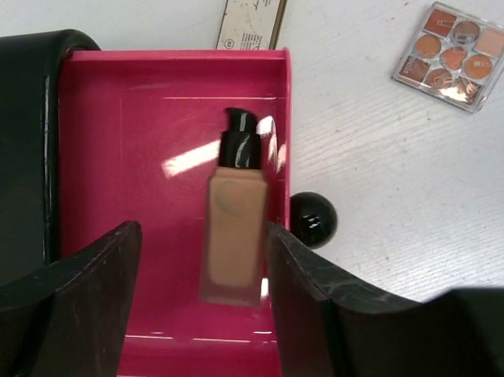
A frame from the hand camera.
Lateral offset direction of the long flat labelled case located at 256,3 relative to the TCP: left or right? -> right
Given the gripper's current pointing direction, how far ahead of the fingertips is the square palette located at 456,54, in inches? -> ~7.3 inches
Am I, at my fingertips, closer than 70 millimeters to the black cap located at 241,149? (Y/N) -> Y
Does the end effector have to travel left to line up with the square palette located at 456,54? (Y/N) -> N
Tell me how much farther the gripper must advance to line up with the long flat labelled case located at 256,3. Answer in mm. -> ~246 millimeters
